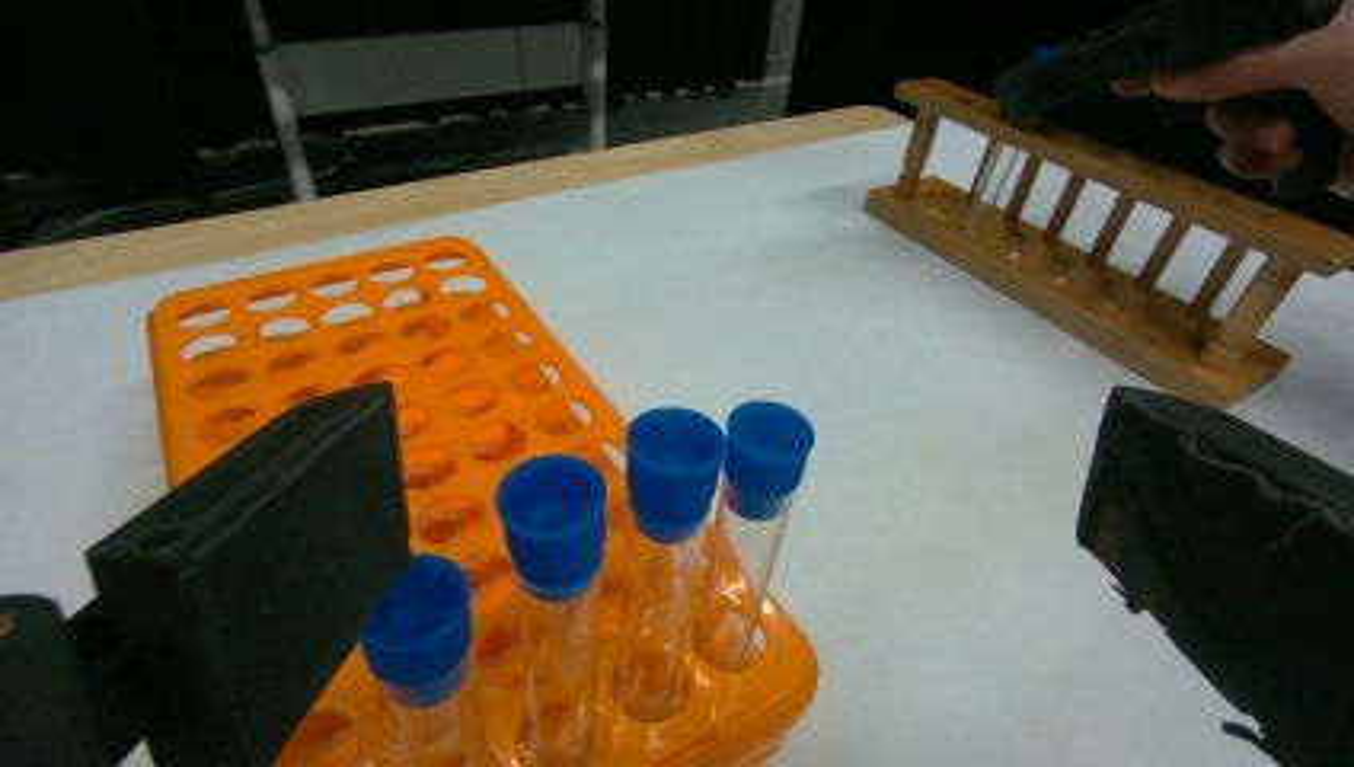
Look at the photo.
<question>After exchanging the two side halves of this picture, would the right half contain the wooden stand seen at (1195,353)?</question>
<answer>no</answer>
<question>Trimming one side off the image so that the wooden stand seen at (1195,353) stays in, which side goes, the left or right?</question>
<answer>left</answer>
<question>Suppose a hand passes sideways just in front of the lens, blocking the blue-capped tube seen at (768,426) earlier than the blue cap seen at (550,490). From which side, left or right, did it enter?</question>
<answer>right</answer>
